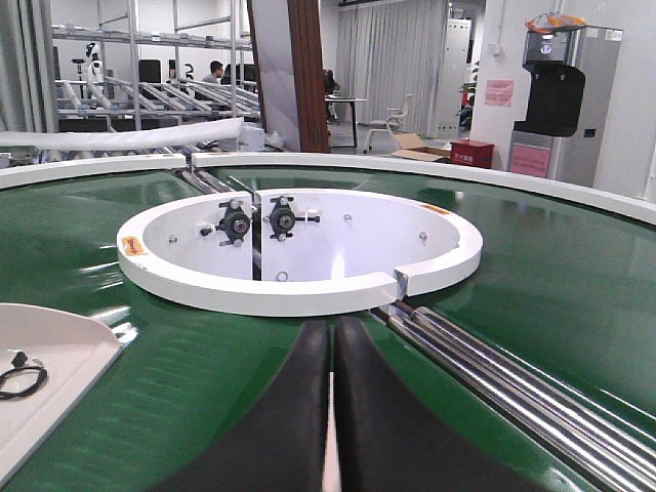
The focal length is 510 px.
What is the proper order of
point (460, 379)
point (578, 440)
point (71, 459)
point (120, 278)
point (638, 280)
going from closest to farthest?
point (71, 459) < point (578, 440) < point (460, 379) < point (120, 278) < point (638, 280)

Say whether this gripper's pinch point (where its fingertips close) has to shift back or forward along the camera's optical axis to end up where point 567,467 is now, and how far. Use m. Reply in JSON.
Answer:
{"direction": "forward", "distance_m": 0.312}

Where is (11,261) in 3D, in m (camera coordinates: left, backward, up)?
(0.501, -0.807, -0.054)

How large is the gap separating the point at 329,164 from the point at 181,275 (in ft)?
3.580

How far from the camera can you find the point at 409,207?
111.9cm

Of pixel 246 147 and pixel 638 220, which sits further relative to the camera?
pixel 246 147

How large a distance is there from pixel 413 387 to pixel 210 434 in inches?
8.23

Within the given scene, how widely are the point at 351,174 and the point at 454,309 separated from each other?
0.958 meters

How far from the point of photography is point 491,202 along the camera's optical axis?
132.6cm

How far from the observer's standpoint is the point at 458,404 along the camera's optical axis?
0.508 m

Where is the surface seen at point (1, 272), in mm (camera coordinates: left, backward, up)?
(491, -767, -67)

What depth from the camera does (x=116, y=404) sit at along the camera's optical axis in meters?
0.485

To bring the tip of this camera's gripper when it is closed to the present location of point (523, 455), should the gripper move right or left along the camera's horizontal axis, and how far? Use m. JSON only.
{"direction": "right", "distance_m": 0.167}

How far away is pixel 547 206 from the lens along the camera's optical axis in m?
1.308

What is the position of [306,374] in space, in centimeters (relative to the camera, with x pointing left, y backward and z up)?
(0.4, -9.3, -2.7)

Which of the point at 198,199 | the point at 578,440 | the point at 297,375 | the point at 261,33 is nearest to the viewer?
the point at 297,375

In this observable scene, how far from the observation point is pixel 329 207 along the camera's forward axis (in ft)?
3.923

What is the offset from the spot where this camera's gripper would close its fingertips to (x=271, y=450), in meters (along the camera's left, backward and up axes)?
(0.008, 0.053, 0.001)

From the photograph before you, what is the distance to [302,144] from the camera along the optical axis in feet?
7.061

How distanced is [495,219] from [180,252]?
0.697 metres

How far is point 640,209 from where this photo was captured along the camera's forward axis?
121.8 cm

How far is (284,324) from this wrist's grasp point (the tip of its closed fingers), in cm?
53.3

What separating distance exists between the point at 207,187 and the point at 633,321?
3.355ft

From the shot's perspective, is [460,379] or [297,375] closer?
[297,375]

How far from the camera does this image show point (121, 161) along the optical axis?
1.464 meters

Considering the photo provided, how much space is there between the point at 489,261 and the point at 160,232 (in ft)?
1.971

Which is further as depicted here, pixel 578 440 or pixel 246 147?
pixel 246 147
